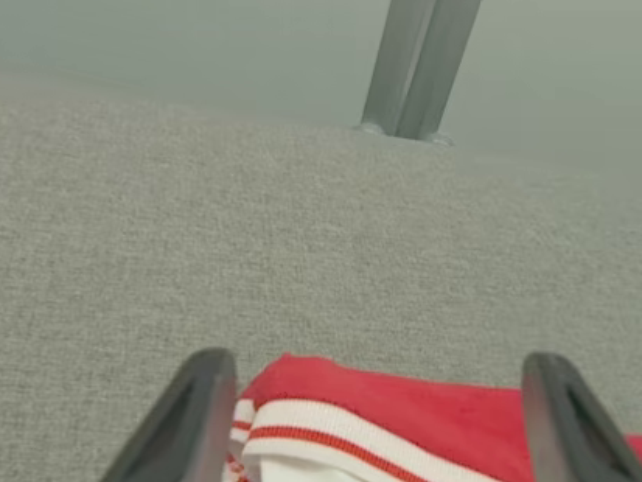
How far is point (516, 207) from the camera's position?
0.36 meters

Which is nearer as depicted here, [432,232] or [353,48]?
[432,232]

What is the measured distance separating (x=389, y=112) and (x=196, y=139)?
408mm

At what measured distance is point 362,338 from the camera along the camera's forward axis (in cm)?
25.1

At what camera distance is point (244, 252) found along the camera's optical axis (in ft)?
0.92

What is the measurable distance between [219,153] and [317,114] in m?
0.39

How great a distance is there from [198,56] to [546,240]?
43.5 centimetres

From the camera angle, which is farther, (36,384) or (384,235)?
(384,235)

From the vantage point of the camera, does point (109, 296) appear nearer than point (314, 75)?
Yes

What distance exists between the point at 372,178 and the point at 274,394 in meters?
0.18

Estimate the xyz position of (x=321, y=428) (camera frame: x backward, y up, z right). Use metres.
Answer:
(-0.185, -0.047, 0.000)

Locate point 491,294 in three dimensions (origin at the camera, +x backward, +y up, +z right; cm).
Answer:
(-28.8, -2.1, 6.6)

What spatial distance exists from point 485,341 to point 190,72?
1.633 feet

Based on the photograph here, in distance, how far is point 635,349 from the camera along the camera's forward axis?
10.91 inches

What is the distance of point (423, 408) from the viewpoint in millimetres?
208

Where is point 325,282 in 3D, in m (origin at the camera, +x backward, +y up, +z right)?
(-0.273, -0.015, 0.002)

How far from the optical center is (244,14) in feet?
2.20

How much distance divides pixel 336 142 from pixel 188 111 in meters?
0.07

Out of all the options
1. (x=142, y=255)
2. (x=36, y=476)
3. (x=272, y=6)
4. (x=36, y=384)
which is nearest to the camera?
(x=36, y=476)

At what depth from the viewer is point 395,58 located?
706mm

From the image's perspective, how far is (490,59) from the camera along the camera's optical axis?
0.72 meters

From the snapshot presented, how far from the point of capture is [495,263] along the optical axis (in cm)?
30.9

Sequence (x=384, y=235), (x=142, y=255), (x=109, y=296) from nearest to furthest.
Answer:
1. (x=109, y=296)
2. (x=142, y=255)
3. (x=384, y=235)
